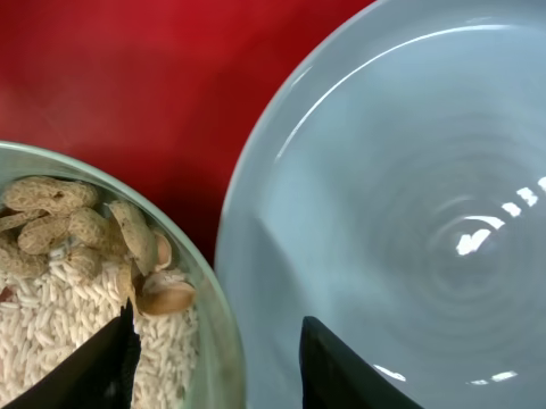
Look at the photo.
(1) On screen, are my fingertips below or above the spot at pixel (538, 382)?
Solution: above
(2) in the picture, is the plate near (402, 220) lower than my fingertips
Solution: no
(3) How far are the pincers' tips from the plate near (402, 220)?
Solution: 0.079 meters
